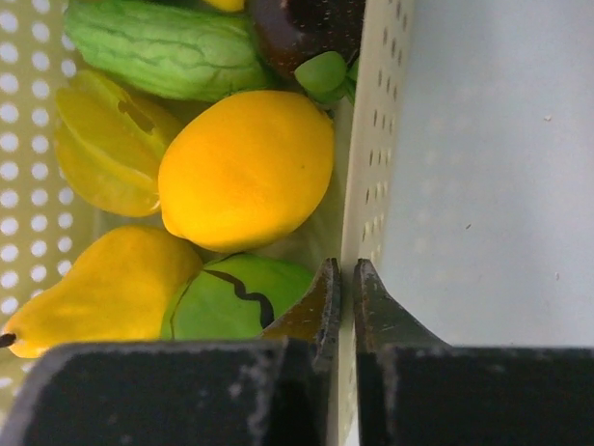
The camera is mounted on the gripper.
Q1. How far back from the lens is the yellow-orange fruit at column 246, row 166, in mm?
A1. about 169 mm

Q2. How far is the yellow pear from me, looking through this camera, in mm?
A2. about 192 mm

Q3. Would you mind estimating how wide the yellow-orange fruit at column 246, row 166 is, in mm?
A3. about 75 mm

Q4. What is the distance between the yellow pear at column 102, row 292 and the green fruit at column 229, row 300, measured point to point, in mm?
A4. about 68 mm

